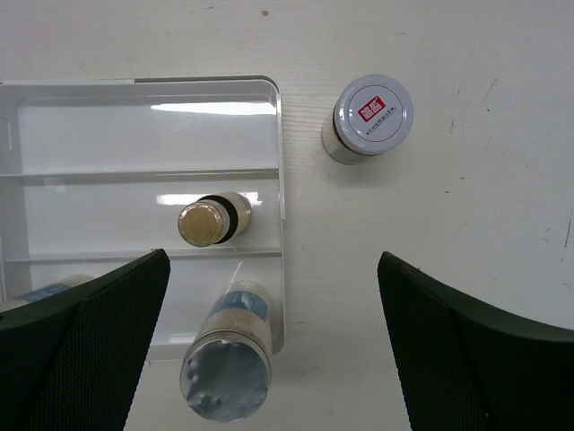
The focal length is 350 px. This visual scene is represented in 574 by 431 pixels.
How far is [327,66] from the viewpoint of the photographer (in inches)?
14.30

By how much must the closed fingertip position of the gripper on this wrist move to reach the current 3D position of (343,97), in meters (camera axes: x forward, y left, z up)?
(0.123, -0.050, 0.113)

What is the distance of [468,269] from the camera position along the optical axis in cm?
37.8

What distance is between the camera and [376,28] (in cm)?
36.2

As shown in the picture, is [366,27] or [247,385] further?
[366,27]

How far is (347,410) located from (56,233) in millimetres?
363

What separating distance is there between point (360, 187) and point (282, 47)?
6.55 inches

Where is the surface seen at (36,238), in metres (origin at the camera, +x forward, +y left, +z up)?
(0.358, 0.258, -0.018)

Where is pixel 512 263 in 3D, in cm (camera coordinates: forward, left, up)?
(37.9, -24.5, -4.6)

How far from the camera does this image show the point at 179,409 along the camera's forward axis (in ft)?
1.243

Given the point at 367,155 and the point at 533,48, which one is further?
the point at 533,48

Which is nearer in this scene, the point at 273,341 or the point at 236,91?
the point at 236,91

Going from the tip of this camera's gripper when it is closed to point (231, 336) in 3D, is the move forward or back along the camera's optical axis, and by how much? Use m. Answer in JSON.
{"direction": "forward", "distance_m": 0.076}

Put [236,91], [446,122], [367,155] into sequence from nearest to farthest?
[367,155], [236,91], [446,122]

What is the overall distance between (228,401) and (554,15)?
1.576 feet

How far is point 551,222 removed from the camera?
14.85 inches

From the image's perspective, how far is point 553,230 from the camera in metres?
0.378

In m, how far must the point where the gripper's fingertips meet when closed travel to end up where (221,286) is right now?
0.234

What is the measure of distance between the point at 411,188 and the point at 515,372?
0.330 m

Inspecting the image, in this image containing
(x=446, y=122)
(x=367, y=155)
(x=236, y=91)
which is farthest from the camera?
(x=446, y=122)

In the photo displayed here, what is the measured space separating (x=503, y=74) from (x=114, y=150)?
16.29 inches

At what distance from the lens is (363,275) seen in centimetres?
37.6

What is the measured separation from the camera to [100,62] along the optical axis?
0.356 m

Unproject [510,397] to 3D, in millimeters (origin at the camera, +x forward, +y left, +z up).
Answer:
(63, -41, -32)

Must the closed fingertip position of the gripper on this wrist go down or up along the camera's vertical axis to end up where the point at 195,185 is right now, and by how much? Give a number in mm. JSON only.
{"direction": "up", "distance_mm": 53}

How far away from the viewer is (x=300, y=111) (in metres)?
0.365

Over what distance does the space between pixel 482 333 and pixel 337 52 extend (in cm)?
35.3
